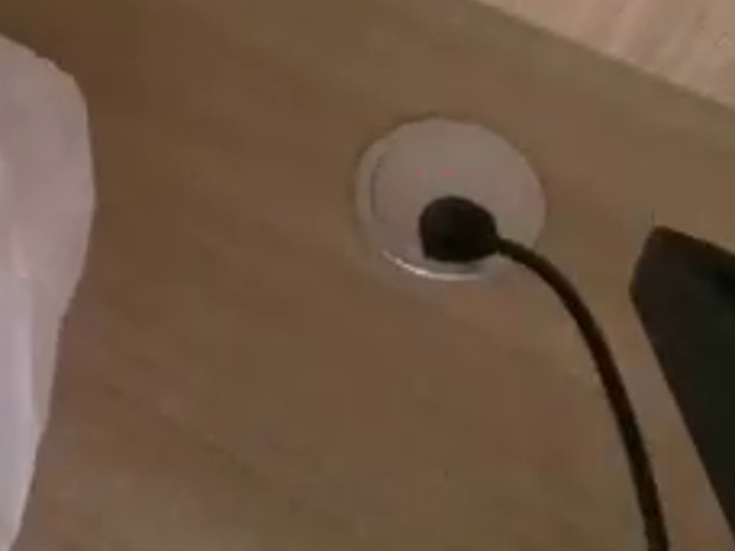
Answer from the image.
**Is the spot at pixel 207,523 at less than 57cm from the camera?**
yes

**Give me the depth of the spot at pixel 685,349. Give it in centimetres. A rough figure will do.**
Around 12cm.

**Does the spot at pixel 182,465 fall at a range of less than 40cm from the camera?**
yes

